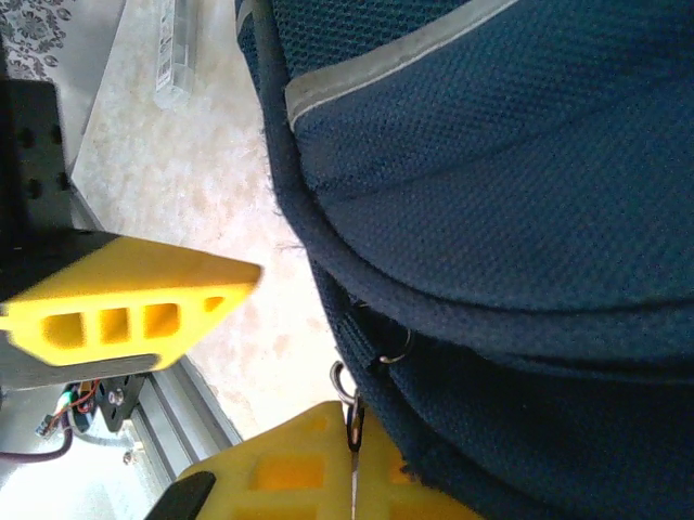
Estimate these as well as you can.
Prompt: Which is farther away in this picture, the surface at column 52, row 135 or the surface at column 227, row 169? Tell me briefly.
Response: That's the surface at column 227, row 169.

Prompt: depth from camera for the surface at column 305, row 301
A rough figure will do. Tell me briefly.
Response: It's roughly 0.23 m from the lens.

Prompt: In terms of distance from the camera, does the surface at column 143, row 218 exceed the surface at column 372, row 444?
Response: Yes.

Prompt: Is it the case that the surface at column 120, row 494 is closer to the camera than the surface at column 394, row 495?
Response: No.

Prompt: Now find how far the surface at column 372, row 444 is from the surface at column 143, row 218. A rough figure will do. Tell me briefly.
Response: 0.38 m

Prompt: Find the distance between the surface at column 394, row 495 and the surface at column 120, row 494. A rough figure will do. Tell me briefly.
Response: Around 0.38 m.

